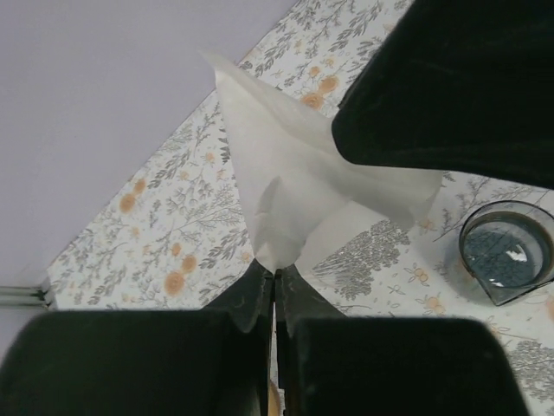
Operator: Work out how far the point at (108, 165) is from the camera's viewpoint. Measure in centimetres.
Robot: Roughly 61.0 cm from the viewpoint.
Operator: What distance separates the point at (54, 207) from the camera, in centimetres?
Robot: The camera is 60.4 cm from the point at (54, 207).
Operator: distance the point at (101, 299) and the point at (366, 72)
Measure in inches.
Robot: Somewhere around 25.9 in.
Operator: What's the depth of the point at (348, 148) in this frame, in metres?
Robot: I'd say 0.084 m.
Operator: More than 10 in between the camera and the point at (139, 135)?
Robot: Yes
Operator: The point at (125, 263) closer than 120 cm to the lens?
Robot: Yes
